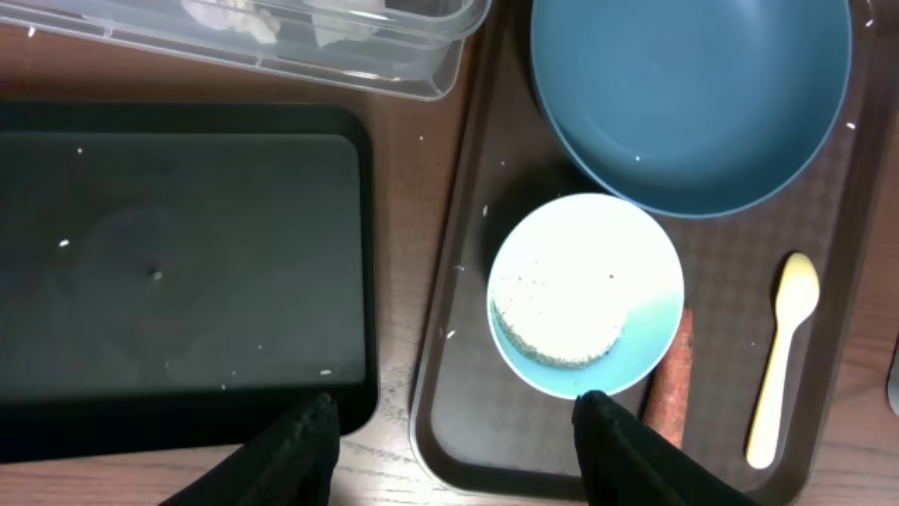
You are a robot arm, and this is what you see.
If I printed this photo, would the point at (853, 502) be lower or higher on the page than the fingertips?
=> lower
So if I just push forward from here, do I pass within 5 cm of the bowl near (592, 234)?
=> nope
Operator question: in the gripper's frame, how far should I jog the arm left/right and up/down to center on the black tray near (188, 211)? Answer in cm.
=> left: 15.9 / down: 2.5
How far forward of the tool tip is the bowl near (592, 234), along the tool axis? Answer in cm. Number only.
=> 19.8
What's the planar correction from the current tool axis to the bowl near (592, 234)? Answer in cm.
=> right: 9.0 / down: 4.5
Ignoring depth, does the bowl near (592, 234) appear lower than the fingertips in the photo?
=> nope
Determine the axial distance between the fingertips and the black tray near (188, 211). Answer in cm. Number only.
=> 18.6
